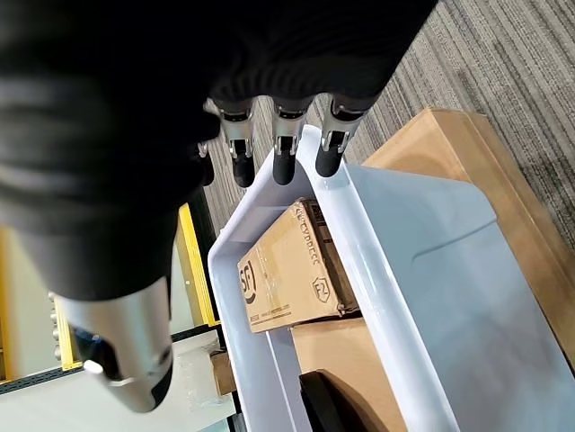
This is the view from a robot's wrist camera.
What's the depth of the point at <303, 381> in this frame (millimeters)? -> about 387 millimeters
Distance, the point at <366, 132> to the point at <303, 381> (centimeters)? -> about 49.4 centimeters
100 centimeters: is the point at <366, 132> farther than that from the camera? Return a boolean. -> false
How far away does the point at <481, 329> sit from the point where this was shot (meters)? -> about 0.244 meters
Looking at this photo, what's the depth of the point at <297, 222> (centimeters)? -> about 30.8 centimeters
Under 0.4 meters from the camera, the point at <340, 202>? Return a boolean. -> true
